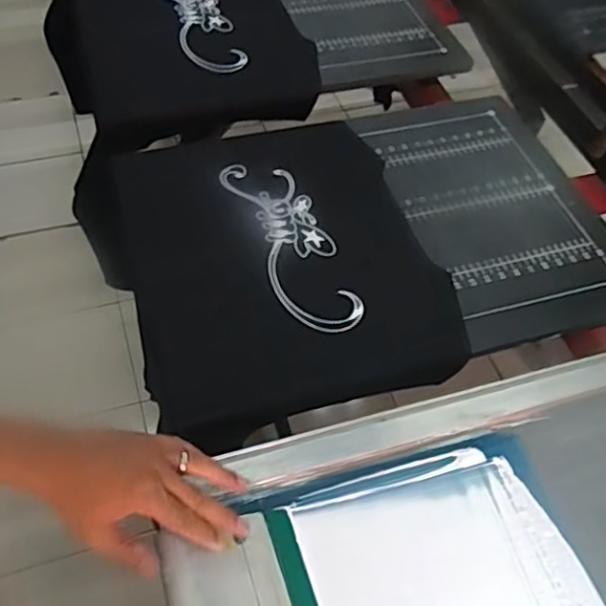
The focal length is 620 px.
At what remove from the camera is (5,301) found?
1.59m

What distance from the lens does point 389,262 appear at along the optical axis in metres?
0.75

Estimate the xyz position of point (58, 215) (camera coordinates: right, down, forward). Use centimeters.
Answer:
(-68.0, -24.4, 167.7)

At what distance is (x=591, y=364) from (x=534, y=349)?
65 millimetres

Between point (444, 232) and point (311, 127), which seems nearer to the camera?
point (444, 232)

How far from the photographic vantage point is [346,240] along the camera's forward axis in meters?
0.77

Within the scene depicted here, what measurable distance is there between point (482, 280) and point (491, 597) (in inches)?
13.64

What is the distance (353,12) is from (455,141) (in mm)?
340

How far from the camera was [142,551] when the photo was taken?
47.4 centimetres

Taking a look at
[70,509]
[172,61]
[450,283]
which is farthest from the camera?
[172,61]

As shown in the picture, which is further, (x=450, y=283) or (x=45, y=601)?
(x=45, y=601)

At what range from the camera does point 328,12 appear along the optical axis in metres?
1.04

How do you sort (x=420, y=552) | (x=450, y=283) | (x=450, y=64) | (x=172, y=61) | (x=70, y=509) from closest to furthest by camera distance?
1. (x=70, y=509)
2. (x=420, y=552)
3. (x=450, y=283)
4. (x=450, y=64)
5. (x=172, y=61)

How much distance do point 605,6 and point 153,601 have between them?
1380 mm

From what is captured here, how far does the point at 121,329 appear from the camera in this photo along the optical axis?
5.179ft

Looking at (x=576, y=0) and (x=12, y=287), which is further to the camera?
(x=12, y=287)

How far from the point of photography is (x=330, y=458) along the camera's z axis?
600 mm

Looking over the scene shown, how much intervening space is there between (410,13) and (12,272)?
1184mm

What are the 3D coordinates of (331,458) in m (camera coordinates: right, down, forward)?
(0.025, 0.146, 0.600)

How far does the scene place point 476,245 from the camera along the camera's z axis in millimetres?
786

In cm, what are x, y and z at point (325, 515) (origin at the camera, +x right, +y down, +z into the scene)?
(1.9, 19.6, 58.9)

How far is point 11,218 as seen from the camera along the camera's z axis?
1.66m

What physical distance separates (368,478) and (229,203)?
14.67 inches
